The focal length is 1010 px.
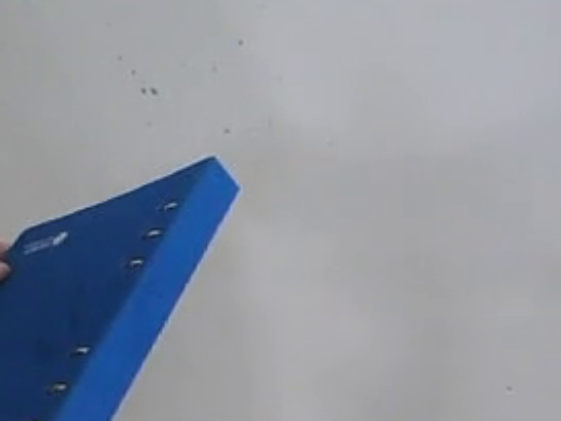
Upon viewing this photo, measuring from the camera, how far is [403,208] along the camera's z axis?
0.765 meters

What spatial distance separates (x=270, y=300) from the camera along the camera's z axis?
0.849 metres

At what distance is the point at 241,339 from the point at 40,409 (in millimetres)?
516

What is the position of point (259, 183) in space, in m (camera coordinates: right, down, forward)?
(-0.016, -0.021, 0.818)

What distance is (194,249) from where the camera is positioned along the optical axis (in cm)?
43.7

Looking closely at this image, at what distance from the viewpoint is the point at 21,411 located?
374 millimetres

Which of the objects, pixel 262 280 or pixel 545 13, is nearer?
pixel 545 13

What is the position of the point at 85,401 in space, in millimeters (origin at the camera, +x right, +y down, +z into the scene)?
(-69, 68, 362)

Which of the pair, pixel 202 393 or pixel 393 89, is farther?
pixel 202 393

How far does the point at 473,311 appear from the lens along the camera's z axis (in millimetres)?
763

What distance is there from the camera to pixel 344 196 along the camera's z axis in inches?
30.95

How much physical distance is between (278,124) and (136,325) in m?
0.418

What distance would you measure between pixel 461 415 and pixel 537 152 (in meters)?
0.229

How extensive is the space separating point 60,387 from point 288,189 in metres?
0.450

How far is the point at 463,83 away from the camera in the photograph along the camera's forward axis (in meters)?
0.714

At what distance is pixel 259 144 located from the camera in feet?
2.651

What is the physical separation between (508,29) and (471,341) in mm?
239

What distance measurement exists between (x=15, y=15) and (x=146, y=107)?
0.468ft

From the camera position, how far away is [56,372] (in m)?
0.381

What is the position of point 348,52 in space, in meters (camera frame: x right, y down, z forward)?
(0.050, -0.116, 0.749)
